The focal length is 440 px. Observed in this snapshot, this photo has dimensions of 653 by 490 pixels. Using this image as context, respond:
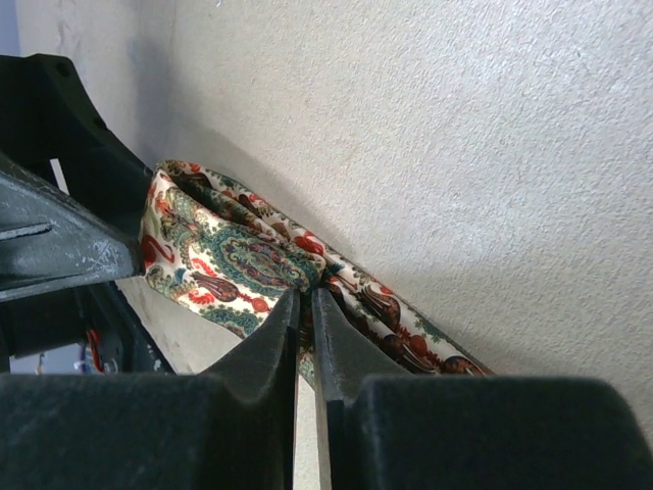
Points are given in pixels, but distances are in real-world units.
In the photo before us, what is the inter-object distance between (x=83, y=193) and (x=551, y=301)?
212mm

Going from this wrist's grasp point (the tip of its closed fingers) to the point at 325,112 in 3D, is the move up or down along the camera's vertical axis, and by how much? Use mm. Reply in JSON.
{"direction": "up", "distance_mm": 60}

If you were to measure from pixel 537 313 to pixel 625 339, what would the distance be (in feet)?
0.06

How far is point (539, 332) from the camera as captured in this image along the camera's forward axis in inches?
4.01

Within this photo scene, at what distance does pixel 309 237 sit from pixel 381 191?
1.35 inches

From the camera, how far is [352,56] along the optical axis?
130 millimetres

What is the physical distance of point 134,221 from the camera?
0.20 m

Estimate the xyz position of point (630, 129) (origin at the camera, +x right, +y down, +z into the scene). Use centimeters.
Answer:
(5.6, -2.1, 8.4)

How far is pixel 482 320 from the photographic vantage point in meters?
0.11

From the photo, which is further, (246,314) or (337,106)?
(246,314)

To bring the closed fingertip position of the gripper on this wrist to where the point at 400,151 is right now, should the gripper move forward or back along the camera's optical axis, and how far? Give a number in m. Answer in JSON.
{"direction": "back", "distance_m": 0.026}

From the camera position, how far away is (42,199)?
6.05 inches

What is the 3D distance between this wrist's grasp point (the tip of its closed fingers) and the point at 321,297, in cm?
1.9

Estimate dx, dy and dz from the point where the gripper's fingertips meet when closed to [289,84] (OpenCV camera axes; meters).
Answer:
(-0.006, -0.073, 0.003)

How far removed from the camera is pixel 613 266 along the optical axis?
89 mm

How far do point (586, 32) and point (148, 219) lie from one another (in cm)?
14.9

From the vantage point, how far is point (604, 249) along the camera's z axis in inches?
3.53

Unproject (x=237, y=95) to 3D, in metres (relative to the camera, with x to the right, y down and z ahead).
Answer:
(-0.036, -0.060, 0.177)

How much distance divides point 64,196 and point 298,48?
10.0 centimetres

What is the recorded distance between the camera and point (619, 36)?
0.08 m

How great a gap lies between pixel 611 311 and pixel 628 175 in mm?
27

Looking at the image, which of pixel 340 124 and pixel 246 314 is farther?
pixel 246 314

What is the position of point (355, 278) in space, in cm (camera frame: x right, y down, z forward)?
(0.9, 1.0, 13.9)

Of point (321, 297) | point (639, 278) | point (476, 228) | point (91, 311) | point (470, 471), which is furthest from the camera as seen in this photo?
point (91, 311)

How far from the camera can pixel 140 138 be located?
0.854 ft

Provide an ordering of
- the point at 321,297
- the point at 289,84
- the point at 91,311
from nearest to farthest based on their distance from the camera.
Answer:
the point at 321,297 < the point at 289,84 < the point at 91,311

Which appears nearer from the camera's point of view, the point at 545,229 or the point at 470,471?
the point at 470,471
